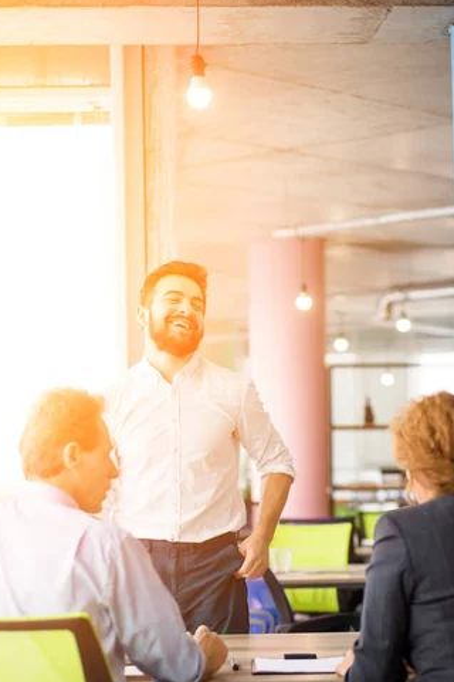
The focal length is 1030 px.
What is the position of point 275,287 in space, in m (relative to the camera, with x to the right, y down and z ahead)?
(0.53, -0.58, 11.21)

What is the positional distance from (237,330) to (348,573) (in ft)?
45.0

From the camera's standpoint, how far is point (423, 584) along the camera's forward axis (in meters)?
2.20

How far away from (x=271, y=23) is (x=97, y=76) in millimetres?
953

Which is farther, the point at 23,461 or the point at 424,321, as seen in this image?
the point at 424,321

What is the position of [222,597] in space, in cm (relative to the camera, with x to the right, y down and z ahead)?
(-2, 82, 325)

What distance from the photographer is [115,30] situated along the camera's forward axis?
14.9 ft

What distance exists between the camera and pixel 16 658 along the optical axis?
78.7 inches

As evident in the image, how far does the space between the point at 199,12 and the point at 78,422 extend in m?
2.57

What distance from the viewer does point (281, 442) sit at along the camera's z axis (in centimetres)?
374

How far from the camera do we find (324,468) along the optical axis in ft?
36.7

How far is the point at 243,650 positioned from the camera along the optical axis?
2.87m

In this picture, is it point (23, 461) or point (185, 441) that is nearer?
point (23, 461)

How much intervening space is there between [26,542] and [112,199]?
2.89 meters

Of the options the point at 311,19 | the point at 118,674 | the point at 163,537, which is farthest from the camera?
the point at 311,19

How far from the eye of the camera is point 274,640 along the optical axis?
9.91 feet

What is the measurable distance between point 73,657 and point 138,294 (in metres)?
2.77

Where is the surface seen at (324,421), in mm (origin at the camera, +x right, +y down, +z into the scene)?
(1063, 877, 11222)

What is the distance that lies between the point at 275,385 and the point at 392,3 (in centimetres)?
707

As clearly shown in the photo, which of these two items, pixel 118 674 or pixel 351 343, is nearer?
pixel 118 674

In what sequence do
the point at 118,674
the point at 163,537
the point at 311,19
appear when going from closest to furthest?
the point at 118,674
the point at 163,537
the point at 311,19

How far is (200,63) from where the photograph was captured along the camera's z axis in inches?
172

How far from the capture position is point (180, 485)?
341 cm
